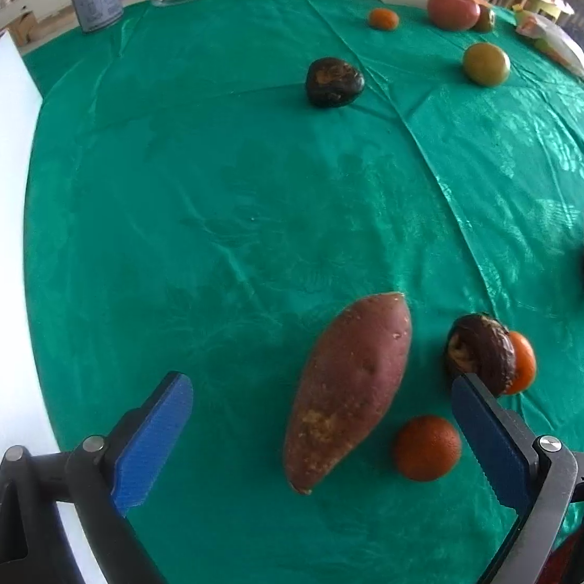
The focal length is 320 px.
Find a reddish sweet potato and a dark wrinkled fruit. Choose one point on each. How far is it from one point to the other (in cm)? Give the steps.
Reddish sweet potato: at (346, 387), depth ≈ 11.5 cm
Dark wrinkled fruit: at (480, 353), depth ≈ 12.8 cm
Gap in the image plane ≈ 6.1 cm
Depth gap = 12.8 - 11.5 = 1.3 cm
Distance = √(gap in the image plane² + depth gap²) = √(6.1² + 1.3²) = 6.2 cm
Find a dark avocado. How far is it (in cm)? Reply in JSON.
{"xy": [334, 82], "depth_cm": 18.9}
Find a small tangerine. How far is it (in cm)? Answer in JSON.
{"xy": [383, 19], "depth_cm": 25.5}
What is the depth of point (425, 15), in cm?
30.7
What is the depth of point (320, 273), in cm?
16.5
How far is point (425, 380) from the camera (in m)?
0.15
